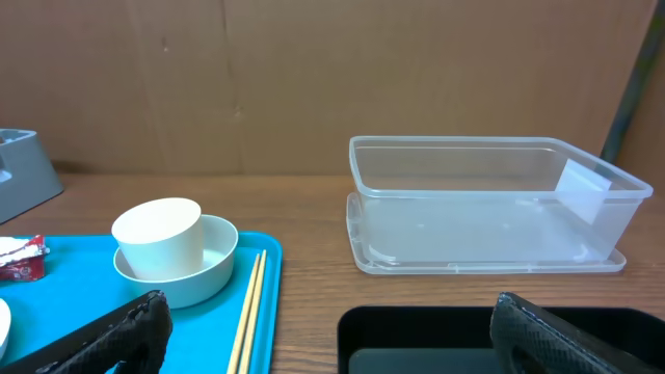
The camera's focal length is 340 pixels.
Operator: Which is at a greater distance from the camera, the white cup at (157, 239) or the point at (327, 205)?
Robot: the point at (327, 205)
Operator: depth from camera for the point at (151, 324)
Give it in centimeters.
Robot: 8.5cm
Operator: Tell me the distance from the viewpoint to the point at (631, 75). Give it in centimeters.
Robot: 57.0cm
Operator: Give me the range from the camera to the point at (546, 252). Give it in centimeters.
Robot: 38.9cm
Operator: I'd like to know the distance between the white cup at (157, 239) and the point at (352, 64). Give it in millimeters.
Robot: 405mm
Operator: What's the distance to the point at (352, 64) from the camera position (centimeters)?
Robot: 55.5cm
